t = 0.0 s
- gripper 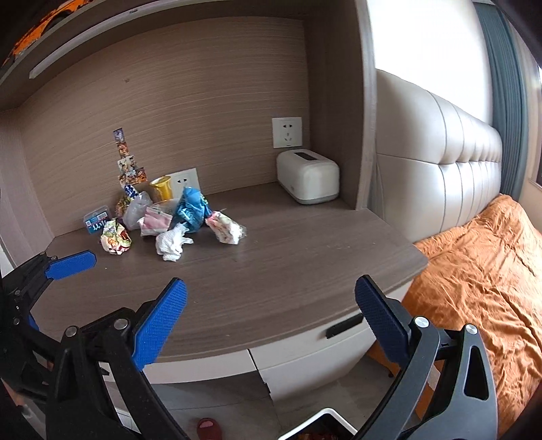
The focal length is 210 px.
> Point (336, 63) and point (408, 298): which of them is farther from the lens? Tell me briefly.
That would be point (408, 298).
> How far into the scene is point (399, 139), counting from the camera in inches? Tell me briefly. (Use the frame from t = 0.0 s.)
It's 19.1 inches away.
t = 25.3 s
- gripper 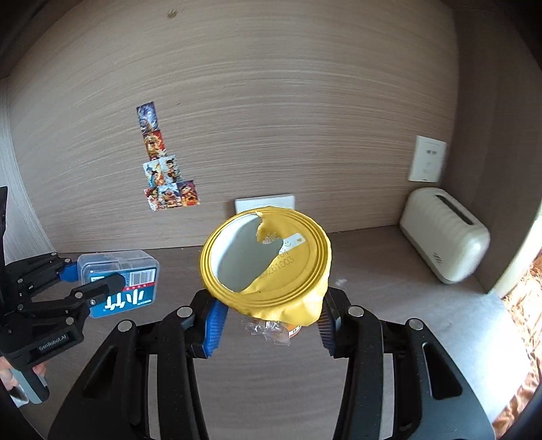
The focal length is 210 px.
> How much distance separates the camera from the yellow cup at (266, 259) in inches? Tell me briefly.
Maybe 3.5 inches.
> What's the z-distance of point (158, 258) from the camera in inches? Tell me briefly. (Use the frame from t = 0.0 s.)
Somewhere near 13.4 inches.
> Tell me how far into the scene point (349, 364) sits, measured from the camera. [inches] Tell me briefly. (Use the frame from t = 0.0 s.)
21.2 inches.
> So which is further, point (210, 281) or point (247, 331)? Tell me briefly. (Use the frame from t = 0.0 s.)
Looks like point (210, 281).
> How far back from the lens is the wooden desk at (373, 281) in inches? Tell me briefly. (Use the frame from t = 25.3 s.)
Its depth is about 10.5 inches.
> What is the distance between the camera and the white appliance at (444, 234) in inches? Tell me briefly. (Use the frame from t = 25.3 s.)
I'd estimate 9.2 inches.
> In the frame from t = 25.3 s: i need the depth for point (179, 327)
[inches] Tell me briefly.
About 2.6 inches.
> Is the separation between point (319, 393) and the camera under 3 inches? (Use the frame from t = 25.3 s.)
No.
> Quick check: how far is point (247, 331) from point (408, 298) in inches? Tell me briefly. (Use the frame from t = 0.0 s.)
Approximately 22.4 inches.
